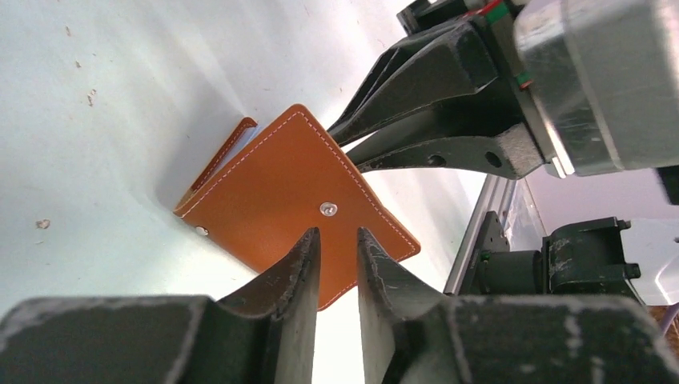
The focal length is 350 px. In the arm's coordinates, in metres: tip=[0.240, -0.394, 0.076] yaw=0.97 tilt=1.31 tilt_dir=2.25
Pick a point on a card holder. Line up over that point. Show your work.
Card holder: at (288, 187)
Spot straight below the gripper: (269, 245)
Gap right in the image: about -0.008 m, after correcting for the viewing angle (in raw pixels, the point is right of the landing spot)
Gap up in the image: about 0.025 m
Image right, in the arm's axes = (cos(yaw), sin(yaw)) = (cos(0.97), sin(0.97)) = (0.565, 0.825)
Image up, in the arm's axes = (-sin(yaw), cos(yaw)) = (-0.825, 0.565)
Move = gap right * image right + gap up * image up = -0.008 * (0.565, 0.825) + 0.025 * (-0.825, 0.565) = (-0.025, 0.008) m
Goal = tip + move = (0.240, -0.394) + (-0.025, 0.008) = (0.215, -0.386) m
Distance to move = sqrt((-0.025)^2 + 0.008^2) = 0.026 m
Lined up before moving (within 0.02 m)? 0.026 >= 0.02, so no
